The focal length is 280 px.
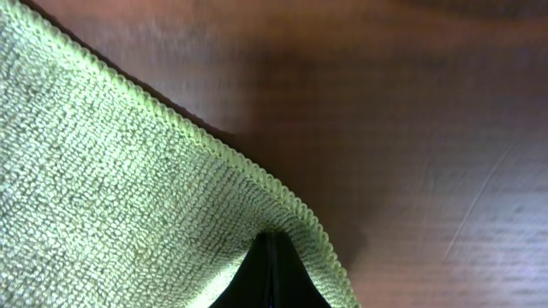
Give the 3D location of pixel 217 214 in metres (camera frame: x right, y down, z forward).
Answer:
(-0.017, 0.020, 0.090)

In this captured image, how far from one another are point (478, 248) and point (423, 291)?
0.025 metres

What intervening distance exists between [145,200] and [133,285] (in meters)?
0.032

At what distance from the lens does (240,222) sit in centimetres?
9.1

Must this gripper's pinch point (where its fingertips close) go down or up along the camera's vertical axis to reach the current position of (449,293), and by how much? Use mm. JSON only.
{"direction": "down", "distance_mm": 18}

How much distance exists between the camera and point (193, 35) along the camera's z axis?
0.075 metres

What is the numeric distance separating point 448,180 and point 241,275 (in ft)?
0.236

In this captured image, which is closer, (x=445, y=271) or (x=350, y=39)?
(x=350, y=39)

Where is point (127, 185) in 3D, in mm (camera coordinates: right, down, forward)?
(-45, 10, 86)

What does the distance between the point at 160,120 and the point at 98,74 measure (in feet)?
0.067

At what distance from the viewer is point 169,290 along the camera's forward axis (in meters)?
0.096

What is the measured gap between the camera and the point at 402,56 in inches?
3.05

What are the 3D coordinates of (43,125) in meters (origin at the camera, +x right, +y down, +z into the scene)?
(-0.066, -0.008, 0.080)

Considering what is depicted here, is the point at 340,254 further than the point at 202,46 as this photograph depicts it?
Yes

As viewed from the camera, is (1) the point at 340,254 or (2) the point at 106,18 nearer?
(2) the point at 106,18

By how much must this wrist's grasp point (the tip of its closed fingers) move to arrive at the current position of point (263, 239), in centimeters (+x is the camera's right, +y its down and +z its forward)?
(-0.2, -0.8, -0.9)

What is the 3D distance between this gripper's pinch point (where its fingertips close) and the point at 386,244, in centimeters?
4.0

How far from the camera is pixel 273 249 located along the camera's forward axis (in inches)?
3.09

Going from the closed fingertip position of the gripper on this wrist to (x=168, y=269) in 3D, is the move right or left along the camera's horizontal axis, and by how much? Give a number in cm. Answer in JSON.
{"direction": "left", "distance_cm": 3.5}

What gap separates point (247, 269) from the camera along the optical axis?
0.067m

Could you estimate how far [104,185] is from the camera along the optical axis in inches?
3.38

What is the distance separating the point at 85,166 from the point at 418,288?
12.2 centimetres

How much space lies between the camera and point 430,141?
0.280 feet

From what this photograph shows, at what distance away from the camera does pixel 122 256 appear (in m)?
0.092

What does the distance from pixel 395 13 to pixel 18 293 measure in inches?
5.72
